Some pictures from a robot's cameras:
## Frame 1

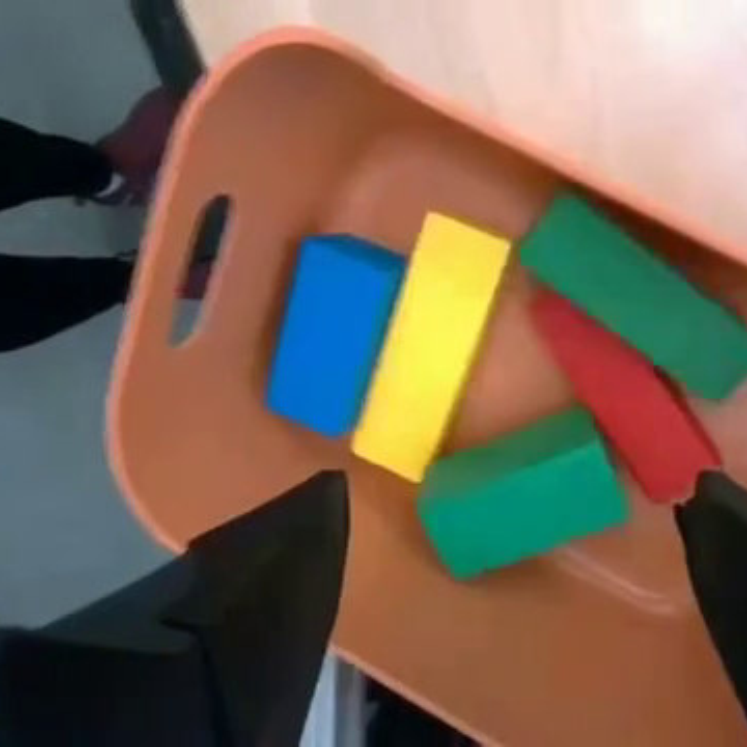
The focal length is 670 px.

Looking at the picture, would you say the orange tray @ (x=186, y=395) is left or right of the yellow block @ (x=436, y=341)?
left

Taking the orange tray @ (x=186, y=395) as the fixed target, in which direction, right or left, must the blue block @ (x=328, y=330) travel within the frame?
left

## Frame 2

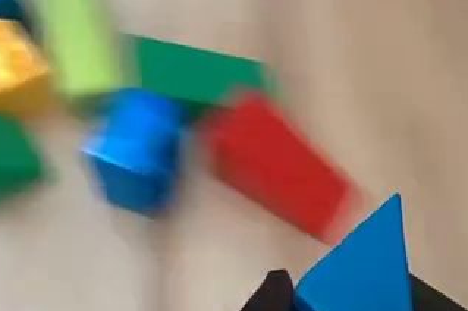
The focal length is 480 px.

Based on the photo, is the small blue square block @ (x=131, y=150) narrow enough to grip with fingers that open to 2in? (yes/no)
yes

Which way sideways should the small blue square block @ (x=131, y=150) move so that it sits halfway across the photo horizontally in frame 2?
right

